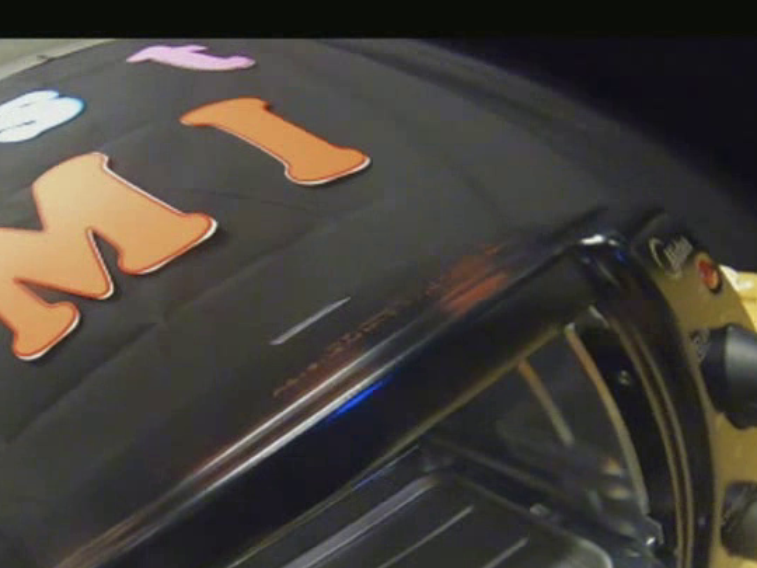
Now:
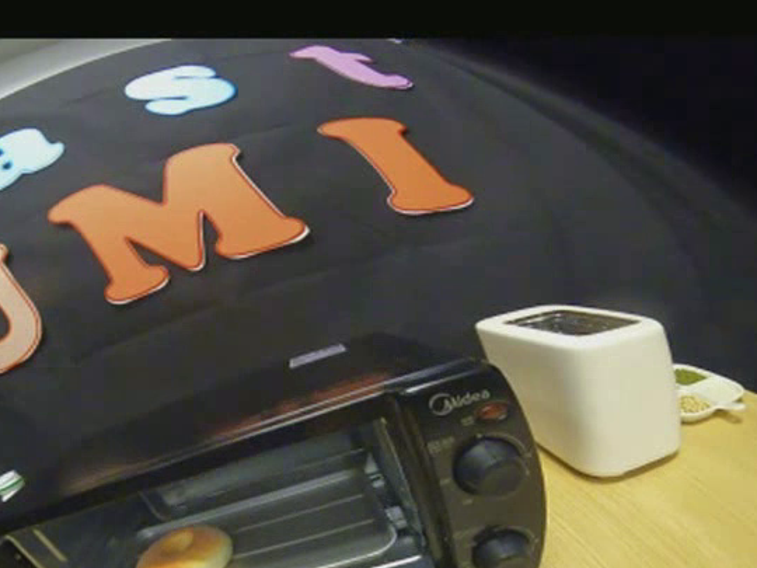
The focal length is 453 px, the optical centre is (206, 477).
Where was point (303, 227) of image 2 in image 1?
[209, 221]
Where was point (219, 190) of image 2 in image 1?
[101, 201]
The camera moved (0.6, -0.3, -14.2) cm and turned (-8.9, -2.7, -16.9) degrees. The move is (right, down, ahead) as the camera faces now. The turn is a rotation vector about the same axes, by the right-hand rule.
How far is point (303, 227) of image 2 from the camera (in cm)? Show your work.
Match in image 1: (209, 221)
Lens distortion: too large to triangulate
Estimated depth ≈ 55.6 cm
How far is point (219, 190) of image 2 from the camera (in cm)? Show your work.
Match in image 1: (101, 201)
Lens distortion: too large to triangulate
Estimated depth ≈ 53.9 cm
